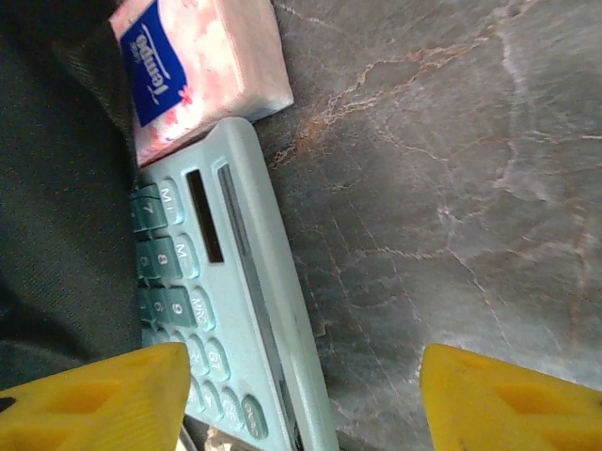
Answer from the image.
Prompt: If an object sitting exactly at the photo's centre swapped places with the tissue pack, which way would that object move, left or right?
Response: Left

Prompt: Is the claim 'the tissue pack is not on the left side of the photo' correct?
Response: No

